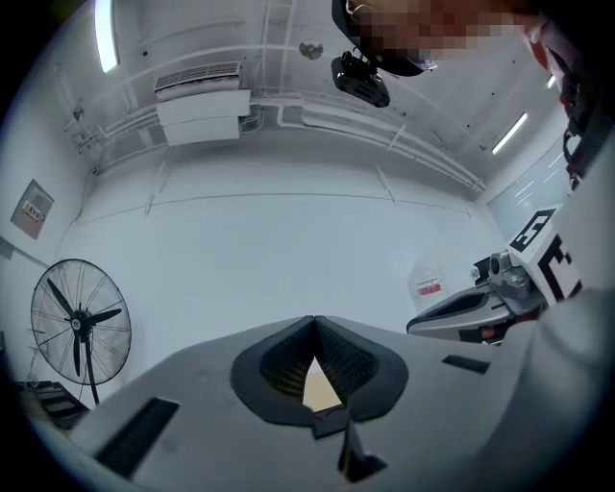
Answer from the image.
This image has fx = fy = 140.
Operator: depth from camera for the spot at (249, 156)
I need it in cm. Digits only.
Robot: 132.0
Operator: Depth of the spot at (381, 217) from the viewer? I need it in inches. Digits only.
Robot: 50.5
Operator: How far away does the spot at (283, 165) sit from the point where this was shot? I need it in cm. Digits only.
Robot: 133.2
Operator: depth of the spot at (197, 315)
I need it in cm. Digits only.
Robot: 67.6
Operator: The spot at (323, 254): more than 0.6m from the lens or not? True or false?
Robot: True
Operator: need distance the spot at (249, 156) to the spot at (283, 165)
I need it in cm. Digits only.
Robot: 40.3
